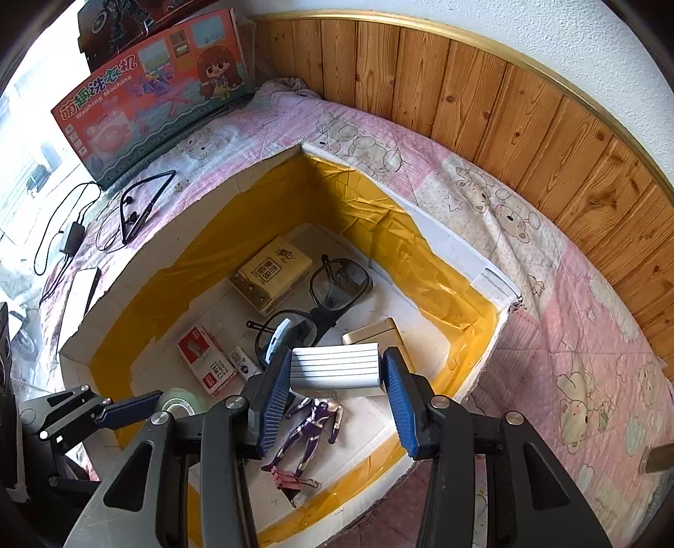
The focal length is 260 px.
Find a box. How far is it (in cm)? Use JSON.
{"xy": [268, 278], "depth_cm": 25.1}
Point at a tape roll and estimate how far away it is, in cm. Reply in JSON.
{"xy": [179, 402], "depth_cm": 13.6}
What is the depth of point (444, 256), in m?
0.178
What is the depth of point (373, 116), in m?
0.408
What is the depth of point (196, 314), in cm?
25.4
